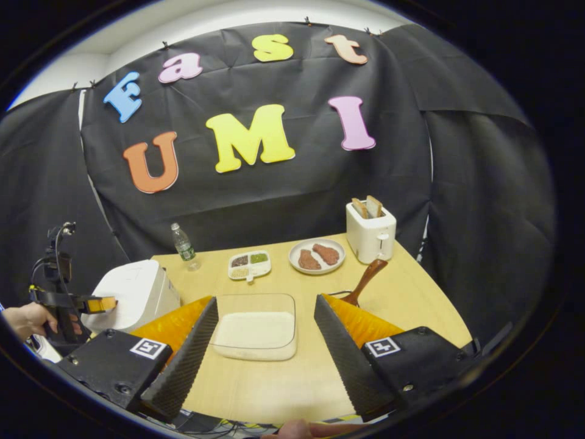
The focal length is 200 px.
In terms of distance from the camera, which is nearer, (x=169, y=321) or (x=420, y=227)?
(x=169, y=321)

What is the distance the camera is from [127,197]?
70.9 centimetres

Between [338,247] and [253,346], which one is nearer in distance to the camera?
[253,346]

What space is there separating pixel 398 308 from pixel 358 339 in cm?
47.1

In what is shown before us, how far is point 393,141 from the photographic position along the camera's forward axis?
0.818m

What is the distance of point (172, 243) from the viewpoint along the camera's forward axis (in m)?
0.859

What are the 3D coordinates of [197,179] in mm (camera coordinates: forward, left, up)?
(797, 424, 211)

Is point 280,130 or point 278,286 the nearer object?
point 278,286

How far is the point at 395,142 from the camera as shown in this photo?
820mm

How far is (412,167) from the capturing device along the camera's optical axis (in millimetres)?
864

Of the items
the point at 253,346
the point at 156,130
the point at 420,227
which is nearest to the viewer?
the point at 253,346

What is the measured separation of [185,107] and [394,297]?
1.165m

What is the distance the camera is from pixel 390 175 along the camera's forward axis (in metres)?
0.887

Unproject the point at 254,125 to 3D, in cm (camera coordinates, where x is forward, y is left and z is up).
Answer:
(76.7, 15.4, 47.5)

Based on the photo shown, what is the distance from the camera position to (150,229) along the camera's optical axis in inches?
31.53

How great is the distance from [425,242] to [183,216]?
54.92 inches

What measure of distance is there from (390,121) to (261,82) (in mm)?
655

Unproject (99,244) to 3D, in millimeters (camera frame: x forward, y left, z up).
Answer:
(611, 968, -143)

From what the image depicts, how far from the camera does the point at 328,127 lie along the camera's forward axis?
2.594ft

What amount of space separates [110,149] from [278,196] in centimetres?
92.0

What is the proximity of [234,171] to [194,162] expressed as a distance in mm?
195

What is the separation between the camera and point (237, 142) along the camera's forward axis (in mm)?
783

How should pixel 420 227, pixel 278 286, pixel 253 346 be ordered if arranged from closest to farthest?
pixel 253 346
pixel 278 286
pixel 420 227
